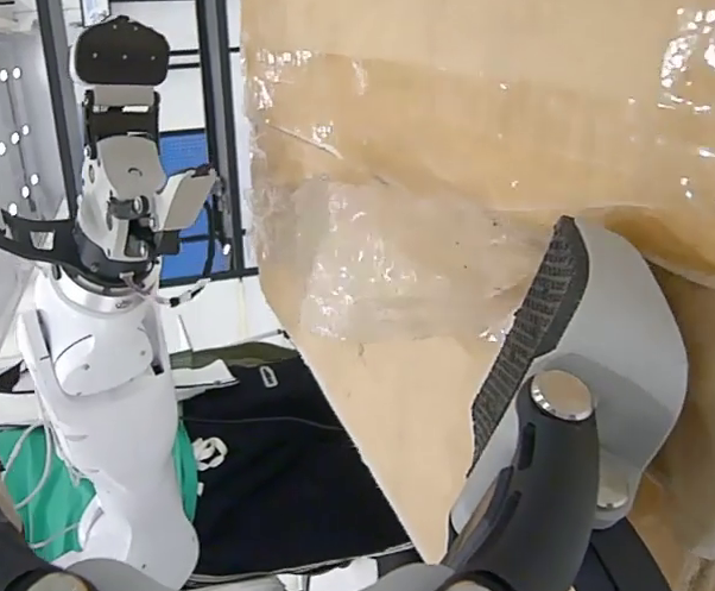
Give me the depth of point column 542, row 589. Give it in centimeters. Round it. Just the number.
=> 7
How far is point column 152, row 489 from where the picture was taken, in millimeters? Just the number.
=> 526
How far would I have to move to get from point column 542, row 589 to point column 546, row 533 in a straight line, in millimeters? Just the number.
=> 6
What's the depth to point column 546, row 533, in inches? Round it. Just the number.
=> 3
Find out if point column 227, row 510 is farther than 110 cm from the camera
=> No
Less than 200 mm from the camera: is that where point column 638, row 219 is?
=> Yes
